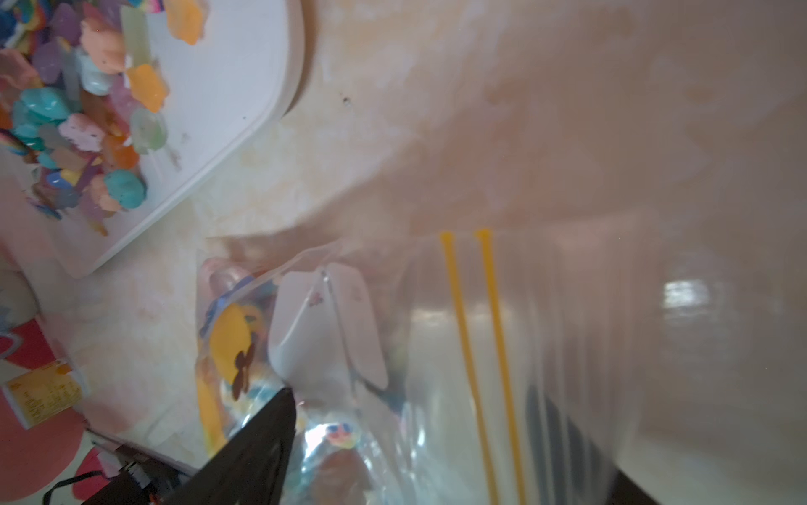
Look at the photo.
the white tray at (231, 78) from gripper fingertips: 146mm
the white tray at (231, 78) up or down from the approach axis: up
